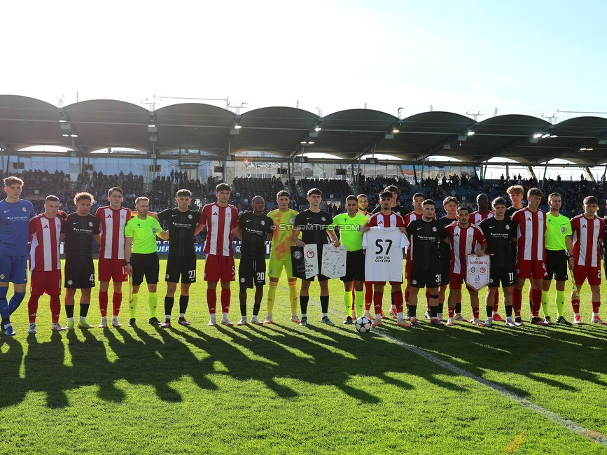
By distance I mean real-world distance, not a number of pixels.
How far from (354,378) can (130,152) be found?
123ft

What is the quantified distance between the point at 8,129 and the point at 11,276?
30124 millimetres

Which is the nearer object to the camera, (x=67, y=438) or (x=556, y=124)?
(x=67, y=438)

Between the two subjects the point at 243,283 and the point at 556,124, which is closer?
the point at 243,283

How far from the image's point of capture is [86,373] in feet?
16.9

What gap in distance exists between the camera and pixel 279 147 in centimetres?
3783

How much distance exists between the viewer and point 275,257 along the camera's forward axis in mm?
8059

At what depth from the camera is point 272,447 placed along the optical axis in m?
3.37

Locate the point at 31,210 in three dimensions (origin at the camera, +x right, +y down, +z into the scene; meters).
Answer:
(-3.66, -0.23, 7.29)

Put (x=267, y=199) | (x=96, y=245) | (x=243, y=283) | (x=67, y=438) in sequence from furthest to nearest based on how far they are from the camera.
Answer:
1. (x=267, y=199)
2. (x=96, y=245)
3. (x=243, y=283)
4. (x=67, y=438)

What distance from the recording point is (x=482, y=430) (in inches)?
142

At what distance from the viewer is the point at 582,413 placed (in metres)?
3.90

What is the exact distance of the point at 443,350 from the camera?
6121 millimetres

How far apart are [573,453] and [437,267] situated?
4585 mm

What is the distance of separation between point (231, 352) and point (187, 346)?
25.8 inches

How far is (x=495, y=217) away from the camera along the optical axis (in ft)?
26.2

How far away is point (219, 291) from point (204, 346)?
5984 mm

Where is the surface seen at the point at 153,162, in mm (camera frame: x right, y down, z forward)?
(-10616, -4593, 38099)

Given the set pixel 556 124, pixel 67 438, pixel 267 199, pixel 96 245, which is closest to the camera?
pixel 67 438

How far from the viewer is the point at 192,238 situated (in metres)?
7.94

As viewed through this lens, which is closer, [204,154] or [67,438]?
[67,438]

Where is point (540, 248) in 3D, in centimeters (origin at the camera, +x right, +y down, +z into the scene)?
(358, 32, 797)

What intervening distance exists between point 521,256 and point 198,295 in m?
6.69
